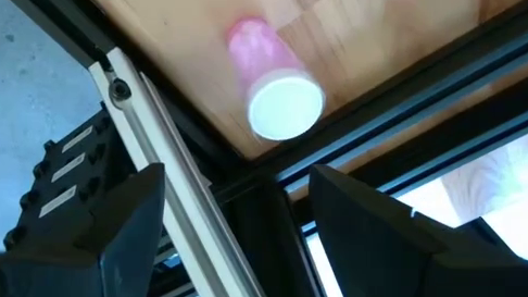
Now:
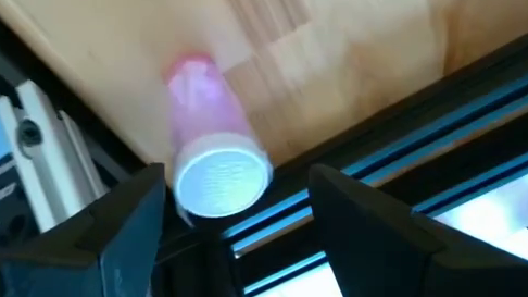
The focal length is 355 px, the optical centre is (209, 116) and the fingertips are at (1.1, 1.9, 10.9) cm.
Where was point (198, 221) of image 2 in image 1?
[262, 158]
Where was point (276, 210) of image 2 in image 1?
[324, 153]
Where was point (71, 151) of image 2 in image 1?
[153, 105]
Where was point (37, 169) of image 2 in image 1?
[128, 118]
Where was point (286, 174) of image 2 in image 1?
[332, 123]
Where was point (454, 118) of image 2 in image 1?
[486, 62]
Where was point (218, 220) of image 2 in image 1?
[279, 155]
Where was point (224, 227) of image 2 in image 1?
[277, 171]
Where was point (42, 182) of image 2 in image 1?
[134, 129]
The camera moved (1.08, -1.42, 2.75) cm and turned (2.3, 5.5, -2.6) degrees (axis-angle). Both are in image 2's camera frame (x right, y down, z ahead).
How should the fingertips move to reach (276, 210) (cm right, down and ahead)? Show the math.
In image 1: (324, 153)
Lens distortion: small
Without the rotation = (324, 153) rotated by (-2.3, -5.5, 2.6) degrees = (286, 171)
Parallax in y = 171 - 210 = -39 px
Pixels from centre = 171 - 116 = 55 px
Depth = (focal length * move down - pixels from centre * move ahead) / parallax = (355 * (-1.42) - 55 * 2.75) / (-39) = (-504.1 - 151.25) / (-39) = -655.35 / (-39) = 16.8 cm
Right of the camera = (x - centre x) * depth / focal length = (276 - 209) * 16.8 / 355 = 3.2 cm
Down from the camera = (y - centre y) * depth / focal length = (210 - 116) * 16.8 / 355 = 4.4 cm
From the fingertips = (right, down, depth) - fingertips = (3.2, 4.4, 16.8) - (1.1, 1.9, 10.9) = (2.1, 2.5, 5.9) cm
Between the fingers? no
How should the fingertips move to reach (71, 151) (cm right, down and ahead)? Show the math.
In image 1: (153, 105)
Lens distortion: small
Without the rotation = (153, 105) rotated by (-2.3, -5.5, 2.6) degrees = (118, 116)
Parallax in x = 118 - 71 = 47 px
Pixels from centre = 118 - 209 = -91 px
Depth = (focal length * move right - pixels from centre * move ahead) / parallax = (355 * 1.08 - (-91) * 2.75) / 47 = (383.4 - (-250.25)) / 47 = 633.65 / 47 = 13.5 cm
Right of the camera = (x - centre x) * depth / focal length = (71 - 209) * 13.5 / 355 = -5.2 cm
Down from the camera = (y - centre y) * depth / focal length = (151 - 116) * 13.5 / 355 = 1.3 cm
From the fingertips = (right, down, depth) - fingertips = (-5.2, 1.3, 13.5) - (1.1, 1.9, 10.9) = (-6.3, -0.6, 2.6) cm
Between the fingers? no
